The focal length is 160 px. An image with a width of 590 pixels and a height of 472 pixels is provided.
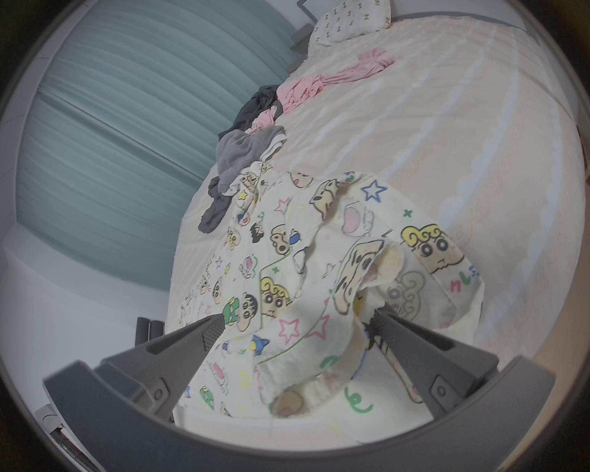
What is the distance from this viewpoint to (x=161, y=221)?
135.4 cm

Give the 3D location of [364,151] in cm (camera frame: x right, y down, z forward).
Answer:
(8.9, -10.9, 17.9)

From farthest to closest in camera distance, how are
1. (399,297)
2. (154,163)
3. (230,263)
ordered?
(154,163) → (230,263) → (399,297)

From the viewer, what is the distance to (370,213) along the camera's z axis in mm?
140

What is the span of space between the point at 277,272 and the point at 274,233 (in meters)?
0.052

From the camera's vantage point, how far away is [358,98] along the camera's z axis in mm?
224

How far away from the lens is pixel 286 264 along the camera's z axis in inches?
7.14

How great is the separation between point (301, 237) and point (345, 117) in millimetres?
227

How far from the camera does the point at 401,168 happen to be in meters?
0.138

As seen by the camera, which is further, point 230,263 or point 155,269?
point 155,269

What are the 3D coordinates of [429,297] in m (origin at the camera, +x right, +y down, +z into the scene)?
(0.093, 0.042, 0.086)

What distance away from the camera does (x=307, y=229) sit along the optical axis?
0.169m

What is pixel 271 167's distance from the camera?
318 millimetres

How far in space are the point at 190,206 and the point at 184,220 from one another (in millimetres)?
116

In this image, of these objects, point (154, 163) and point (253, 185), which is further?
point (154, 163)

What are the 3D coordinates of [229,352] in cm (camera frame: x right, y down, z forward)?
(-8.4, 15.0, 16.9)

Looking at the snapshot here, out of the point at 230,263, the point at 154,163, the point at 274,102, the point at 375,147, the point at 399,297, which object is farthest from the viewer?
the point at 154,163

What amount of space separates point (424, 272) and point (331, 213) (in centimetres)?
10.3

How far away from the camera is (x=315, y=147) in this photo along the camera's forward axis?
0.812 feet

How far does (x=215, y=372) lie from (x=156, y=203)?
1.704 metres

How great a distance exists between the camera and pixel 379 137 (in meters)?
0.169

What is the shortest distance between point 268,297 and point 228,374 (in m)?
0.127
